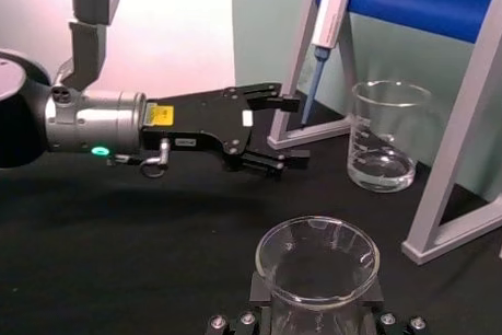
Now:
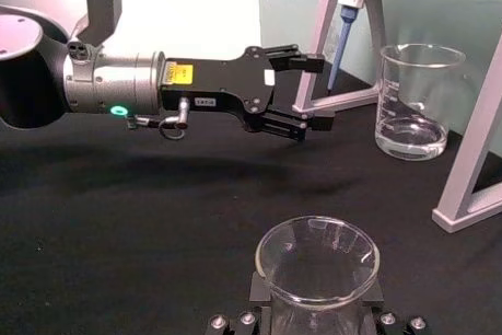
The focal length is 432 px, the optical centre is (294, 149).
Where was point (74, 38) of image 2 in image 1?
[58, 83]
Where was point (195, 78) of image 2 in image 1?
[175, 119]
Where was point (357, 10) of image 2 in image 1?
[329, 50]
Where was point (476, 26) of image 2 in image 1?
[440, 66]
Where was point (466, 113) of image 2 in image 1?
[433, 146]
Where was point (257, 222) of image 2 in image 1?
[235, 257]
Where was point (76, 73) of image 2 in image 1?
[58, 116]
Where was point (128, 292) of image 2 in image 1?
[108, 332]
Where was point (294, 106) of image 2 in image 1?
[269, 138]
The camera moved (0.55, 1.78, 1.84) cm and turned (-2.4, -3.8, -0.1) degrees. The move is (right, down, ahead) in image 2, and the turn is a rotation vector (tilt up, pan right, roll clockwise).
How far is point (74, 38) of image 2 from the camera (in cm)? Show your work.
In image 1: (58, 83)
Lens distortion: small
Corrected for the turn = (58, 83) rotated by (2.4, 3.8, 0.1) degrees = (93, 66)
Parallax in y = 66 - 38 = 28 px
Pixels from centre = 66 - 149 = -83 px
Depth = (focal length * move down - pixels from centre * move ahead) / parallax = (432 * 1.78 - (-83) * 1.84) / 28 = (768.96 - (-152.72)) / 28 = 921.68 / 28 = 32.9 cm
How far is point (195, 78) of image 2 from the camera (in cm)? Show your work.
In image 1: (175, 119)
Lens distortion: small
Corrected for the turn = (175, 119) rotated by (2.4, 3.8, 0.1) degrees = (205, 101)
Parallax in y = 101 - 78 = 23 px
Pixels from centre = 101 - 149 = -48 px
Depth = (focal length * move down - pixels from centre * move ahead) / parallax = (432 * 1.78 - (-48) * 1.84) / 23 = (768.96 - (-88.32)) / 23 = 857.28 / 23 = 37.3 cm
